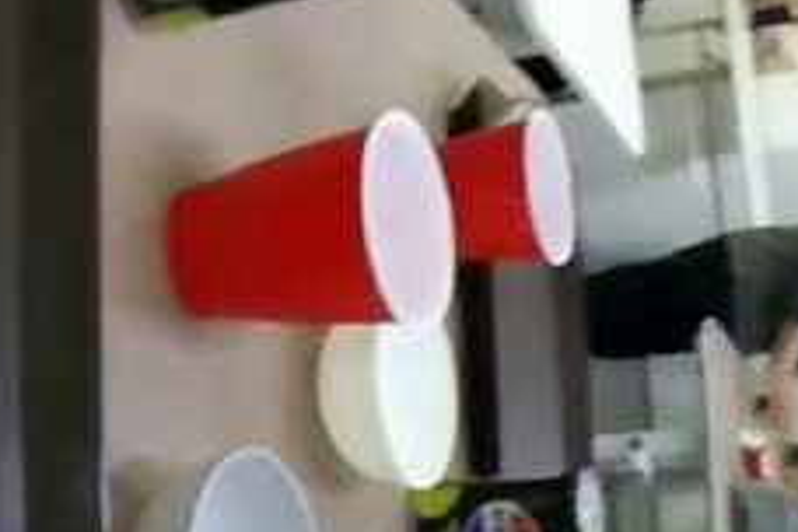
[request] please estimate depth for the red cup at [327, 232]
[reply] That's 0.510 metres.
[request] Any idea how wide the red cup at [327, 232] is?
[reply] 0.077 metres wide.
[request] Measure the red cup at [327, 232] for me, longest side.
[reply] 0.132 metres or so.
